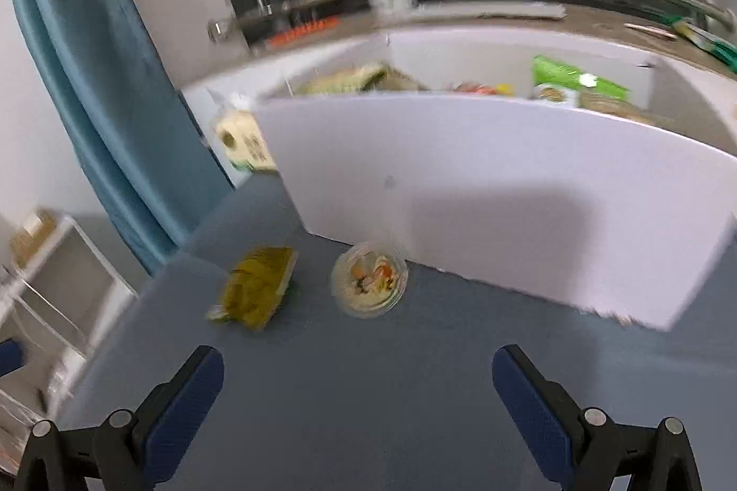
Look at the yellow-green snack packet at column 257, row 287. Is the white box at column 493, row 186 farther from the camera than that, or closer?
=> Closer.
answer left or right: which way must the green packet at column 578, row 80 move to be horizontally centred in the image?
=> Left.
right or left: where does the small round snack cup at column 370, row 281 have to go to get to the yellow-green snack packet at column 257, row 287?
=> Left.
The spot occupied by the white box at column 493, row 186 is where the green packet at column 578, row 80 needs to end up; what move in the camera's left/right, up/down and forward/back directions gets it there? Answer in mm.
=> Left: 102 mm, down: 98 mm and back: 34 mm.
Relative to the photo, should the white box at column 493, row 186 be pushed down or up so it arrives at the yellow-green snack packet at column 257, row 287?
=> Down.
